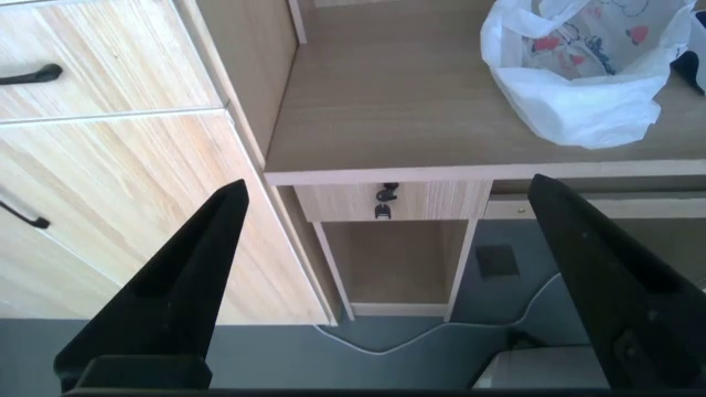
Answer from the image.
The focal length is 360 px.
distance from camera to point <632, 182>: 50.1 centimeters
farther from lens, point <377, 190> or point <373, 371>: point <373, 371>
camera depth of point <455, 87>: 49.6 centimeters
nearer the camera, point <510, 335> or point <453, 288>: point <453, 288>
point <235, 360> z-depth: 88.1 centimeters
